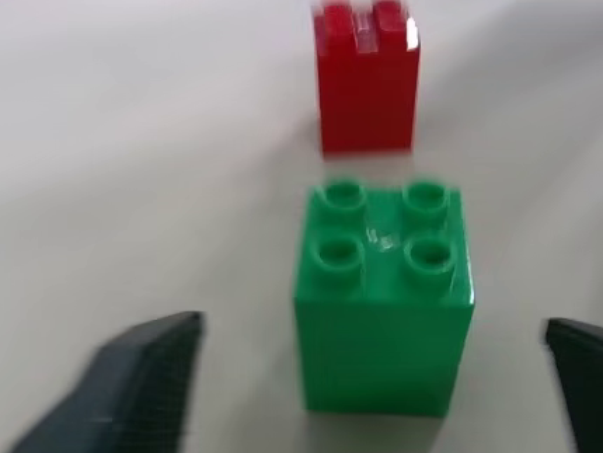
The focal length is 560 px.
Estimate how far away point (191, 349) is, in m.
0.094
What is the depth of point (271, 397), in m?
0.119
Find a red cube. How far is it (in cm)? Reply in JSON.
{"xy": [369, 76], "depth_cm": 17.0}
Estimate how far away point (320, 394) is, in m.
0.115
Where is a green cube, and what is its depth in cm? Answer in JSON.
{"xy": [384, 305], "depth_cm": 9.5}
